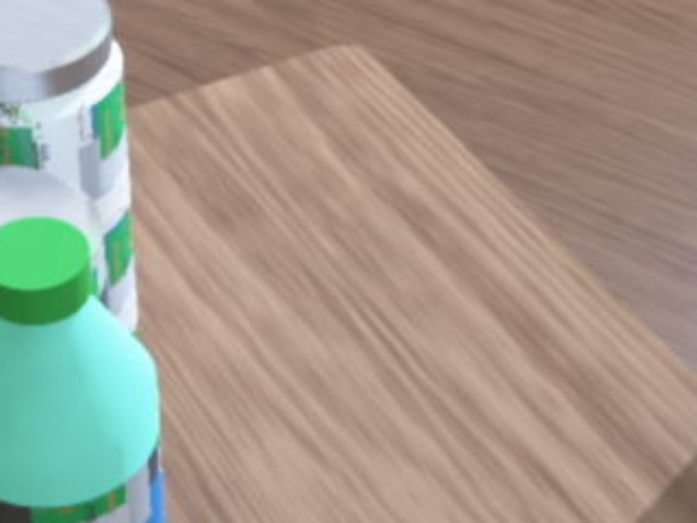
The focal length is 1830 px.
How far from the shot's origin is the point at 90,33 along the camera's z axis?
0.591 m

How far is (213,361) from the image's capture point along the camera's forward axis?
69.5 cm

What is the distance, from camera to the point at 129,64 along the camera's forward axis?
84.2 cm

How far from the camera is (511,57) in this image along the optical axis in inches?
33.61
